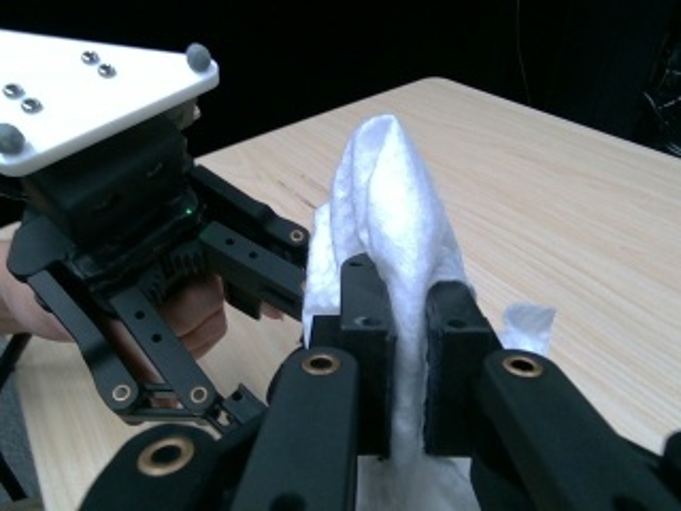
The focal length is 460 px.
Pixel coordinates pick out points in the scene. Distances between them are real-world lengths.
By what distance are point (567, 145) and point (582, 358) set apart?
297mm

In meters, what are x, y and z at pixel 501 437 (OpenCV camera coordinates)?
(0.022, 0.025, 0.062)

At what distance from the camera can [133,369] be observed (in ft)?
0.500

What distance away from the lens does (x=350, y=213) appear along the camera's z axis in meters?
0.107

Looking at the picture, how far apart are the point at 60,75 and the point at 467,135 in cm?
48.1

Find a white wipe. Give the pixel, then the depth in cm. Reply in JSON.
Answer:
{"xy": [388, 207], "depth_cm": 9.4}

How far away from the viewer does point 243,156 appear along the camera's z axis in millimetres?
533

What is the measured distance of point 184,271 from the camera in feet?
0.581

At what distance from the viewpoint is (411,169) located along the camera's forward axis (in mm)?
99

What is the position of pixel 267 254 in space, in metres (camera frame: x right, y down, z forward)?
(-0.027, 0.000, 0.171)

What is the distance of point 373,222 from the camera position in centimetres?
9.5

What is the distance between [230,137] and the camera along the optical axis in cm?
96.5

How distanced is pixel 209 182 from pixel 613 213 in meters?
0.367

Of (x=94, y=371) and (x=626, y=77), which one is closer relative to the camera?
(x=94, y=371)

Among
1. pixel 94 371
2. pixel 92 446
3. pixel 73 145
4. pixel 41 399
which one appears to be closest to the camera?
pixel 73 145

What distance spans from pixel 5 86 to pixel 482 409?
0.131m

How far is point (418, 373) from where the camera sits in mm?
84

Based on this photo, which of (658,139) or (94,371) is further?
(658,139)
